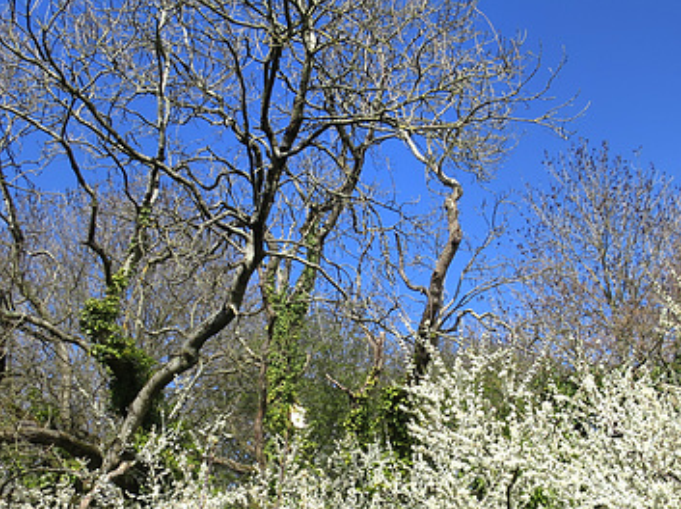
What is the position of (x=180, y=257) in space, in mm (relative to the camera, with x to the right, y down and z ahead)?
(-1654, 27, 8253)

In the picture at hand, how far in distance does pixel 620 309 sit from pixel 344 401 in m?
5.44

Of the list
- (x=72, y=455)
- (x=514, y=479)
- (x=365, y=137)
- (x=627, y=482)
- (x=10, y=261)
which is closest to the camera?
(x=627, y=482)

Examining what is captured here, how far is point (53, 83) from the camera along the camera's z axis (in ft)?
24.1

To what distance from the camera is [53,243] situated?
16832 mm

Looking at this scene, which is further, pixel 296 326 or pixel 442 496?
pixel 296 326

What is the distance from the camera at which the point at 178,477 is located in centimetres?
797

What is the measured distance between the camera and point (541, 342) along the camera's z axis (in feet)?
40.9

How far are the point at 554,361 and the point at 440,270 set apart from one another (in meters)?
3.22

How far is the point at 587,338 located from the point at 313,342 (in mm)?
5141

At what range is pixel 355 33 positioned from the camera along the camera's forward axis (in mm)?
8175

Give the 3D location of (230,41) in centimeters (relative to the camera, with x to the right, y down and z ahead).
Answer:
(-106, -206, 769)

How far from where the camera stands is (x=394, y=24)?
878 centimetres

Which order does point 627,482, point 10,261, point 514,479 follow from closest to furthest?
point 627,482, point 514,479, point 10,261

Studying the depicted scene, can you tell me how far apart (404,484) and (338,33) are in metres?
4.15

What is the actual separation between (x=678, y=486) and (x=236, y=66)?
4.98 metres

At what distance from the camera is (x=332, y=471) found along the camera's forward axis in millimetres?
9046

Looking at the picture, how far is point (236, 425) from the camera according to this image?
1592 cm

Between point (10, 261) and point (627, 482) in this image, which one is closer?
point (627, 482)

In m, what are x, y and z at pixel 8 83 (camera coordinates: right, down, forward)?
(-3.39, -1.75, 8.16)

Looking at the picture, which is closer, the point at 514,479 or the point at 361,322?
the point at 514,479

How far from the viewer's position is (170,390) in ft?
45.1

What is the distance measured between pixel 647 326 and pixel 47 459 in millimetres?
10534
